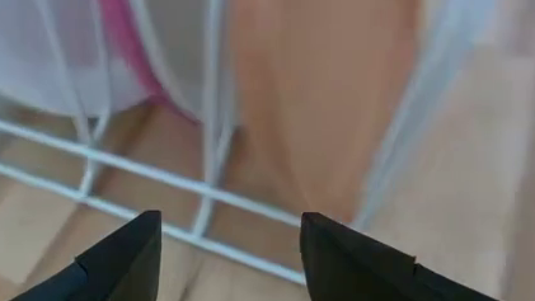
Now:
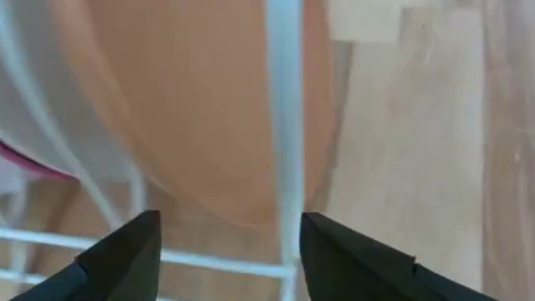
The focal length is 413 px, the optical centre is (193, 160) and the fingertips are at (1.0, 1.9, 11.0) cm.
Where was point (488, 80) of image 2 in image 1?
[533, 120]
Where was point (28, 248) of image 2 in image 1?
[97, 168]
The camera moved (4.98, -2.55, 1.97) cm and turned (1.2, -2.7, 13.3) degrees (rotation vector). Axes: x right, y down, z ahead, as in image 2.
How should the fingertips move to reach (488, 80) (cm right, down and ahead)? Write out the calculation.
Same point in image 1: (533, 120)
Lens distortion: small
With the camera's turn undone = (533, 120) rotated by (-1.2, 2.7, -13.3) degrees = (547, 45)
Disparity in x = 547 − 488 = 59 px
Pixels from centre = 547 − 193 = 354 px
Depth = (focal length × move right − pixels from centre × move ahead) / disparity = (413 × 4.98 − 354 × 1.97) / 59 = (2056.74 − 697.38) / 59 = 1359.36 / 59 = 23.0 cm
Right of the camera ≈ 16.6 cm
Down from the camera ≈ -4.5 cm
From the fingertips = (right, down, depth) − fingertips = (16.6, -4.5, 23.0) − (1.0, 1.9, 11.0) = (15.6, -6.4, 12.0) cm
If I closed now, would that point be between the fingertips? no
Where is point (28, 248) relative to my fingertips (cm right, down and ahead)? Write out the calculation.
Same point in image 1: (97, 168)
Lens distortion: small
With the camera's turn undone = (97, 168) rotated by (-1.2, 2.7, -13.3) degrees = (122, 196)
Disparity in x = 122 − 28 = 94 px
Pixels from centre = 122 − 193 = -71 px
Depth = (focal length × move right − pixels from centre × move ahead) / disparity = (413 × 4.98 − (-71) × 1.97) / 94 = (2056.74 − (-139.87)) / 94 = 2196.61 / 94 = 23.4 cm
Right of the camera = (x − centre x) × depth / focal length = (28 − 193) × 23.4 / 413 = -9.3 cm
Down from the camera = (y − centre y) × depth / focal length = (248 − 160) × 23.4 / 413 = 5.0 cm
From the fingertips = (right, down, depth) − fingertips = (-9.3, 5.0, 23.4) − (1.0, 1.9, 11.0) = (-10.3, 3.1, 12.4) cm
If I closed now, would that point be between the fingertips? no
